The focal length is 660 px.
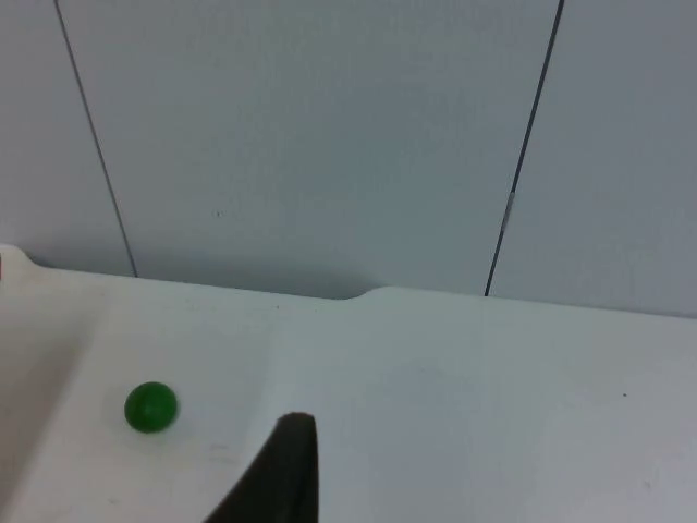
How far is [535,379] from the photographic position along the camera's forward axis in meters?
0.654

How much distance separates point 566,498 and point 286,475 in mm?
537

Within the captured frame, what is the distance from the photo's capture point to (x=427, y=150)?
0.599 meters

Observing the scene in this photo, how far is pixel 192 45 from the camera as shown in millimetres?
558

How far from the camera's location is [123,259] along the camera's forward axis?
29.99 inches

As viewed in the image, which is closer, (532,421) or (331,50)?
(331,50)

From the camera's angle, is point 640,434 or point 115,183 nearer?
point 640,434

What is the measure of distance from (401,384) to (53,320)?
0.364 m

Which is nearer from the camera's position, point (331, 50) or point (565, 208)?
point (331, 50)

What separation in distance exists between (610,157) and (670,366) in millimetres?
234

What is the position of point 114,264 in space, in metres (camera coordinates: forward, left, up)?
(0.769, 0.268, 0.019)

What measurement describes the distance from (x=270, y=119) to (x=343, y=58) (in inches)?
3.62

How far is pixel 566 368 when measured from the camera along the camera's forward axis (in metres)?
0.665

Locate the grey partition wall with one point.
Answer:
(326,142)

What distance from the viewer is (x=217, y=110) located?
60.0cm

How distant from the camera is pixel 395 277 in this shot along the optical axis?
0.725 meters

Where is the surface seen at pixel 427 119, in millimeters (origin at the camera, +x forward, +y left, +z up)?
(576, -69, 140)

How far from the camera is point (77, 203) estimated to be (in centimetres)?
70.7
